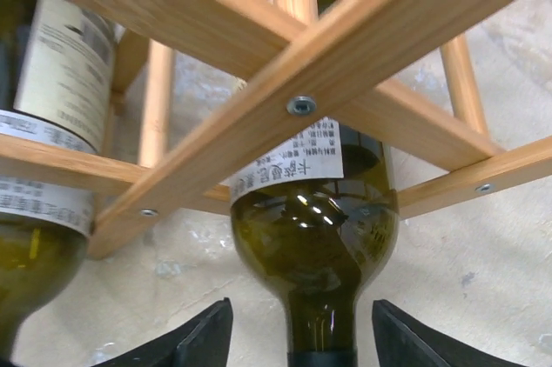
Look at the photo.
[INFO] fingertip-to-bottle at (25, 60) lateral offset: Left 5 inches.
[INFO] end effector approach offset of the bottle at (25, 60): 4 inches.
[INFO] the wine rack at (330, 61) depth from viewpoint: 3 inches.
